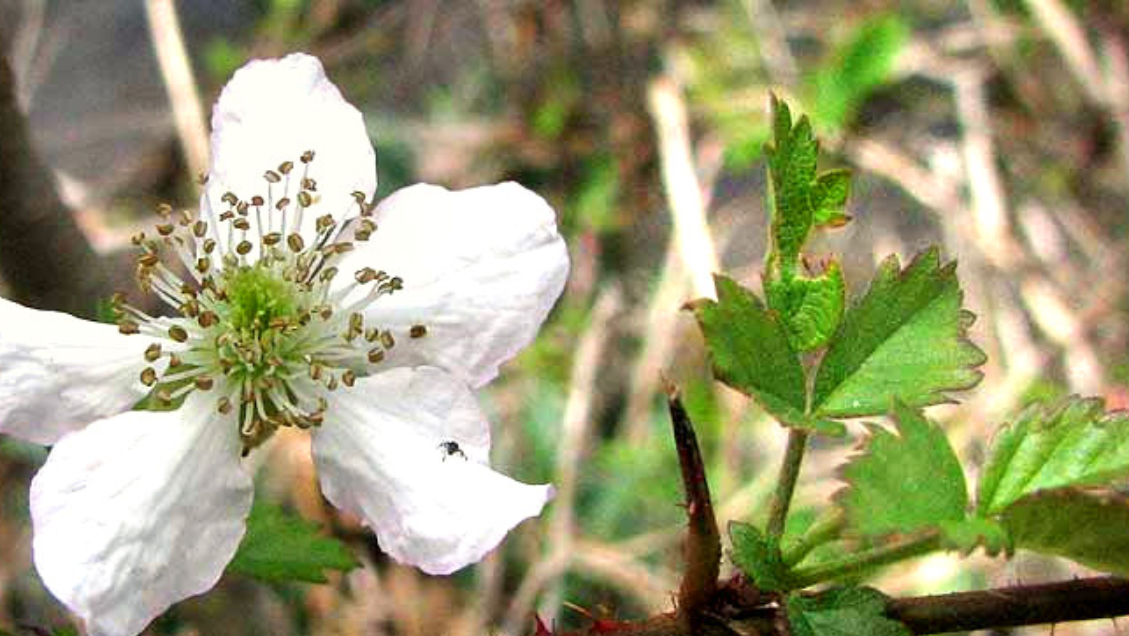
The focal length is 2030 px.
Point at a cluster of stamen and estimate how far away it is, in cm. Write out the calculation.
Location: (258, 306)
Edge pixels: (146, 383), (374, 225)
Apparent size = sqrt((374 - 146)^2 + (383 - 225)^2) = 277 px
Actual size: about 1.6 cm
Depth = focal length * actual size / apparent size = 2030 * 1.6 / 277 = 11.7 cm
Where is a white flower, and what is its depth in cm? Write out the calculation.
Location: (267, 361)
Edge pixels: (35, 477), (552, 224)
Apparent size = sqrt((552 - 35)^2 + (477 - 224)^2) = 576 px
Actual size: about 3.3 cm
Depth = focal length * actual size / apparent size = 2030 * 3.3 / 576 = 11.6 cm
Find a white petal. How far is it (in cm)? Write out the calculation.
Location: (139, 513)
Edge pixels: (65, 605), (222, 417)
Apparent size = sqrt((222 - 65)^2 + (605 - 417)^2) = 245 px
Actual size: about 1.3 cm
Depth = focal length * actual size / apparent size = 2030 * 1.3 / 245 = 10.8 cm
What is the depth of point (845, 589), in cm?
10.2
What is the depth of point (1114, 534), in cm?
9.2
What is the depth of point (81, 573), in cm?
10.4
